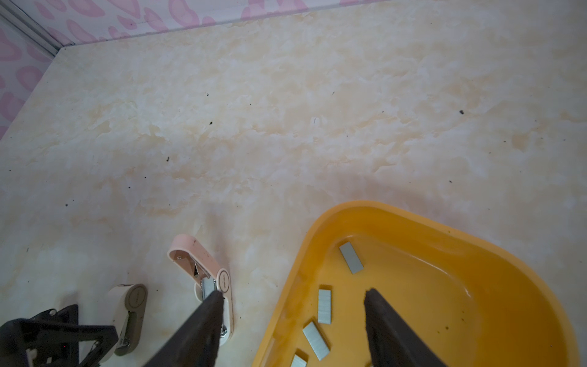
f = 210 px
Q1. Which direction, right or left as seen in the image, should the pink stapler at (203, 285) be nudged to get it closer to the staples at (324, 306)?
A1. right

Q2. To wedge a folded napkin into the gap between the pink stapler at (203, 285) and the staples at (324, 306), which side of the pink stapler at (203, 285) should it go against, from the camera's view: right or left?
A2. right

